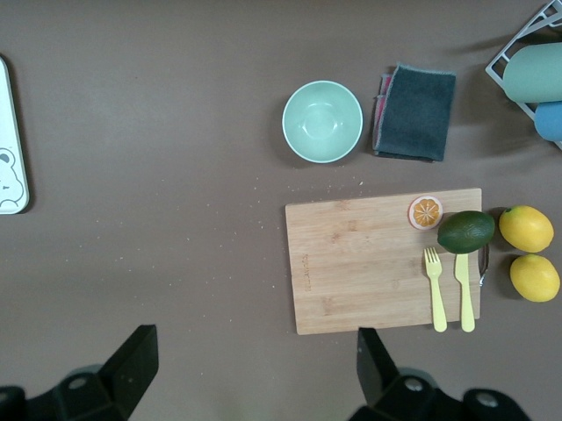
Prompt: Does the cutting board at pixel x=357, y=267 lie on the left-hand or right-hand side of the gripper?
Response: right

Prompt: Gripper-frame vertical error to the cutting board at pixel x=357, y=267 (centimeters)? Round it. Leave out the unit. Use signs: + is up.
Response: -8

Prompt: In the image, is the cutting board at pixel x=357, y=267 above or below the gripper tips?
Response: Above

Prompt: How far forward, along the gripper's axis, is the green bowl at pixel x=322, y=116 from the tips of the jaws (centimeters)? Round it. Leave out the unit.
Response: 40

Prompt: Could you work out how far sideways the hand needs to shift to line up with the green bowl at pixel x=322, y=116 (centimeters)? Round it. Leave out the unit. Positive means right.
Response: +8

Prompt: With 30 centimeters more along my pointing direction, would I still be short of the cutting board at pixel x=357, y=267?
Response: Yes

